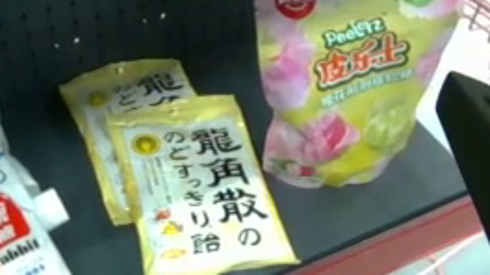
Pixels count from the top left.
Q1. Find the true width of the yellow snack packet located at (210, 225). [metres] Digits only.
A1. 0.120

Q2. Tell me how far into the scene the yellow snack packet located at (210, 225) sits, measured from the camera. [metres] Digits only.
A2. 0.508

